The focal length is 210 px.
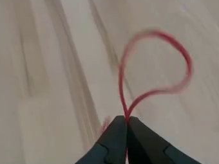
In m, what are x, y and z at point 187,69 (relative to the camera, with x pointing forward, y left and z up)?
(0.253, -0.095, 0.015)

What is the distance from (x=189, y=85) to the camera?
0.802 feet

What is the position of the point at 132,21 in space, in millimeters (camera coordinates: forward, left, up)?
(294, -33, 85)

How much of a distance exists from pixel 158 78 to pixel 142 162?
0.616ft

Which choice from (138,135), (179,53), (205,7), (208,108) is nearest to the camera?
(138,135)

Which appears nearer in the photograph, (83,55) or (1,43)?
(83,55)

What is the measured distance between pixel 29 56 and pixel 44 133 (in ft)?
0.368

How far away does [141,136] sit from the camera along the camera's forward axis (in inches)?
3.17

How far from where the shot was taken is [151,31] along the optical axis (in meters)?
0.283

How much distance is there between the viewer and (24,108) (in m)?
0.257

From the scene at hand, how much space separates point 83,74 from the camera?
267 mm

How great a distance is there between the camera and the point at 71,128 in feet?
0.785

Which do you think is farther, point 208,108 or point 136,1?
point 136,1

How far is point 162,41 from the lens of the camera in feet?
0.900

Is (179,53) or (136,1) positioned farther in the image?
(136,1)

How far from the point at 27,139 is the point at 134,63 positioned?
15.8 centimetres

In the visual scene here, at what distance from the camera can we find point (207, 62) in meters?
0.254

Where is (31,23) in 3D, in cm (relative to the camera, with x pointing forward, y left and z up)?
(31.5, 11.8, 8.8)

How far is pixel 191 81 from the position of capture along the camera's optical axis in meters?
0.246

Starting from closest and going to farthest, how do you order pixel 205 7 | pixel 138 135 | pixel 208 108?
pixel 138 135 < pixel 208 108 < pixel 205 7

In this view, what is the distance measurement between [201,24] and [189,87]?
0.309ft

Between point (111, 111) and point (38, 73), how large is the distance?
0.112 m

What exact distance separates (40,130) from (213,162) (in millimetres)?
191
